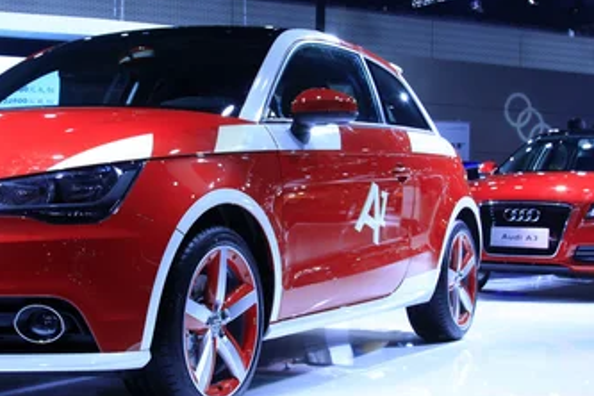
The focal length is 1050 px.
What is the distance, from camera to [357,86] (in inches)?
184

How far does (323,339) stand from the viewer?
5.57 m

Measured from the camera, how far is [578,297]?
27.0 feet

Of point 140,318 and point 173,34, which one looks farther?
point 173,34

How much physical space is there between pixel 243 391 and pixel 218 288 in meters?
0.41

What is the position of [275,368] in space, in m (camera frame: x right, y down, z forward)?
(-0.09, 0.74, 4.58)

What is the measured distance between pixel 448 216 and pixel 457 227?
0.21 metres

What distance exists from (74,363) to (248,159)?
3.18 feet

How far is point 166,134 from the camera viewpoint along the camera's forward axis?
128 inches

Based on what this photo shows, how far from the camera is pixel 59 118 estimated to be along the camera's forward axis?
132 inches

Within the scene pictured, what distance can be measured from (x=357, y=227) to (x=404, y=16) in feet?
50.6

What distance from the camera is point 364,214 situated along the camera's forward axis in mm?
4310

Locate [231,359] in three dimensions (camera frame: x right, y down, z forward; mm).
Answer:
(-221, 539, 3510)

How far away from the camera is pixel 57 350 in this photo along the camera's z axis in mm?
2977

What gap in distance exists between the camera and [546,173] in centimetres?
810

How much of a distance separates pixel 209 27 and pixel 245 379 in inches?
58.9

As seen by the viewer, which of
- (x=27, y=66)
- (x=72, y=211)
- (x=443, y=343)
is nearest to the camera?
(x=72, y=211)

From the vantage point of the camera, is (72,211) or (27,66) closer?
(72,211)

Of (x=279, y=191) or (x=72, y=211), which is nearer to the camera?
(x=72, y=211)

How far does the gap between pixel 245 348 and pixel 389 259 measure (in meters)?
1.16

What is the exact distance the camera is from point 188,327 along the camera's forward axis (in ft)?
10.7

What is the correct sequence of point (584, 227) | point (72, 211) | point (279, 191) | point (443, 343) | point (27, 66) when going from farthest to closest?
point (584, 227) → point (443, 343) → point (27, 66) → point (279, 191) → point (72, 211)

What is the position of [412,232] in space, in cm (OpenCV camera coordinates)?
(53, 16, 482)
